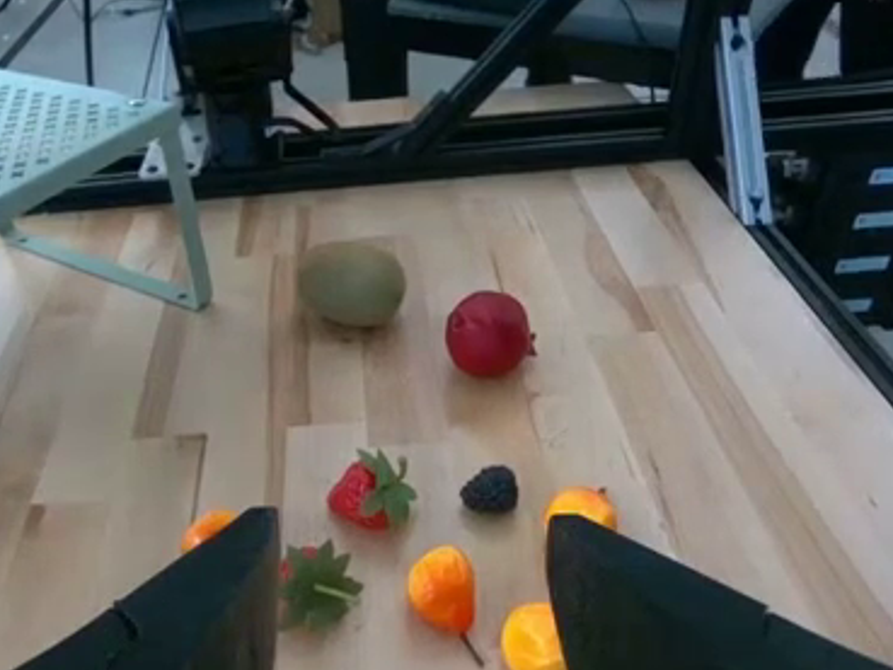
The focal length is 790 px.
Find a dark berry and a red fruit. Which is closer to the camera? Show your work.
Dark berry: pixel (490, 494), depth ≈ 36.4 cm
Red fruit: pixel (490, 339), depth ≈ 42.4 cm
Depths: 36.4 < 42.4
Answer: dark berry
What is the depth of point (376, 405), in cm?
43.9
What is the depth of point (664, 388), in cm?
43.0
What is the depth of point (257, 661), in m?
0.090
